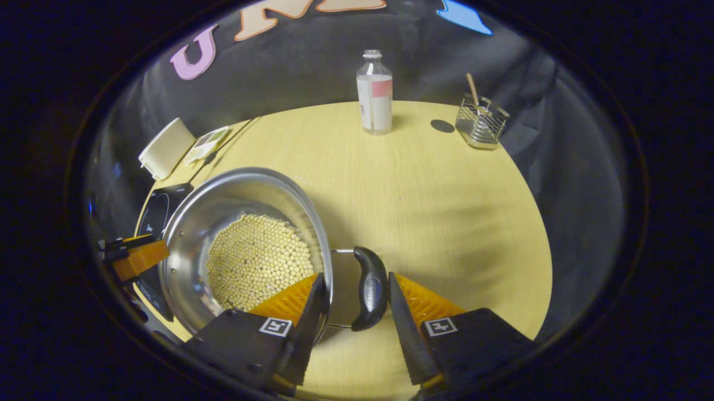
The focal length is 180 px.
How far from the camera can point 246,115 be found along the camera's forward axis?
0.399 m

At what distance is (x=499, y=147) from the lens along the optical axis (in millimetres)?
288

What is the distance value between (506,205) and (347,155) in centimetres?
28.1

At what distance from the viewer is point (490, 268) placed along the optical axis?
0.558 ft

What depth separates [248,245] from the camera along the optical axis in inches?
7.74

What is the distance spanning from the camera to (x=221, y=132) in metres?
0.364

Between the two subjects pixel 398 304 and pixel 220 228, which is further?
pixel 220 228

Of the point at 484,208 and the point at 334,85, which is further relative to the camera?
the point at 334,85

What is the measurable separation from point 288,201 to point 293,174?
0.103m

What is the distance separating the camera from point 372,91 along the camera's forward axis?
22.7 centimetres

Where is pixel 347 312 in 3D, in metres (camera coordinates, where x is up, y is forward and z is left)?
(-0.132, 0.161, 0.012)

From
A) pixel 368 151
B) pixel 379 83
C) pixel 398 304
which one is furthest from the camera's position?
pixel 368 151

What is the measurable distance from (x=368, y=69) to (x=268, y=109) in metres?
0.348

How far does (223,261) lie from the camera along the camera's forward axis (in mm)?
183

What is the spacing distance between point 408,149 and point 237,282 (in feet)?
1.141

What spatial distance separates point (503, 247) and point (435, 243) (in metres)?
0.112

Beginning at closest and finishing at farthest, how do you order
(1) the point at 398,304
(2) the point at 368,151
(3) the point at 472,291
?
(1) the point at 398,304 → (3) the point at 472,291 → (2) the point at 368,151

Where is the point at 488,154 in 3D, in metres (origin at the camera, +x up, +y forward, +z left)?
(0.115, 0.275, -0.261)

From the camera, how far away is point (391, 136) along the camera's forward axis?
306 millimetres

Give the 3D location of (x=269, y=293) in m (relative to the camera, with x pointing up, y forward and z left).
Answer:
(-0.118, 0.167, 0.104)

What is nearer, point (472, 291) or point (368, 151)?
point (472, 291)

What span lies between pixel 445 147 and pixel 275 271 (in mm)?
349

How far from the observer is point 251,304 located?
157mm
